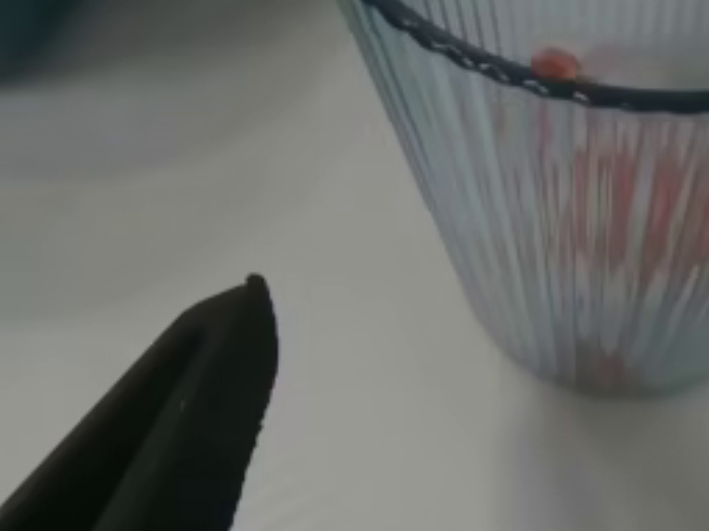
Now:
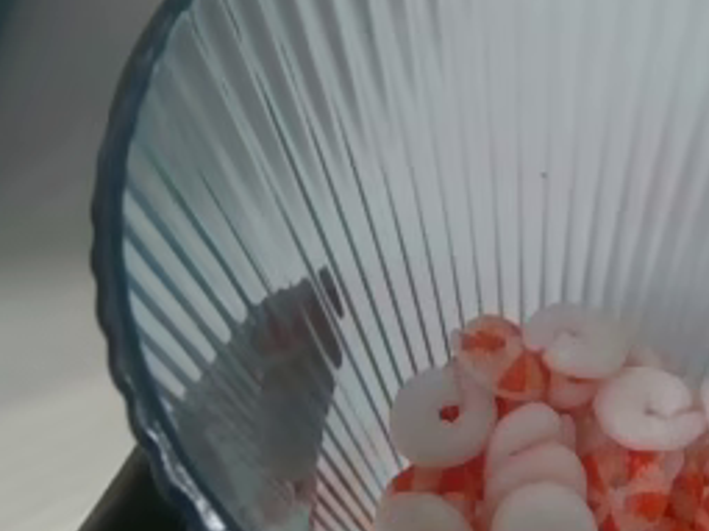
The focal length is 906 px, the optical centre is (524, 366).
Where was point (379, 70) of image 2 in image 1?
out of view
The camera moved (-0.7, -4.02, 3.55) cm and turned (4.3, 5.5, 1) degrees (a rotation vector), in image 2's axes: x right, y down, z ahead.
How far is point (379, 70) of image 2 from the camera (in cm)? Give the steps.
Match in image 1: out of view, so can't triangulate
Depth ≈ 11.7 cm
